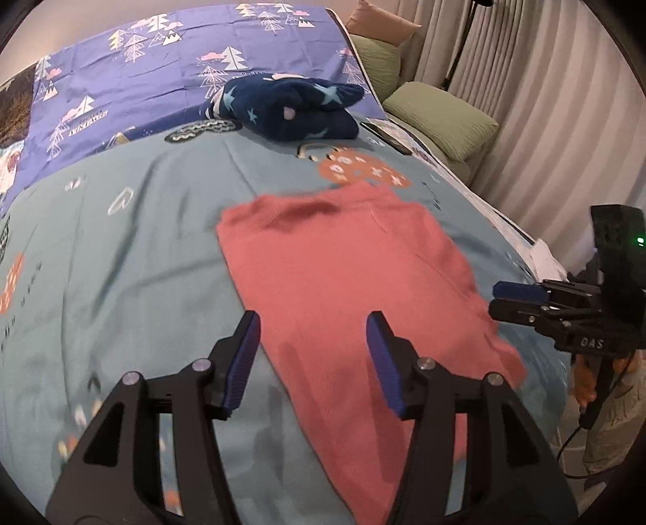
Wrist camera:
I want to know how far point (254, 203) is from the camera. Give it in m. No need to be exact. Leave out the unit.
0.24
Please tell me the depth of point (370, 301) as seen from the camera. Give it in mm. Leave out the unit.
179
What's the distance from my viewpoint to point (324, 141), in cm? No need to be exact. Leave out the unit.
38
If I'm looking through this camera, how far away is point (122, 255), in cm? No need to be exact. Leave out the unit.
19
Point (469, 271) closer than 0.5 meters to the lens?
Yes
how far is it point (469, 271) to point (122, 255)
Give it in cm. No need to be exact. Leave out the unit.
34
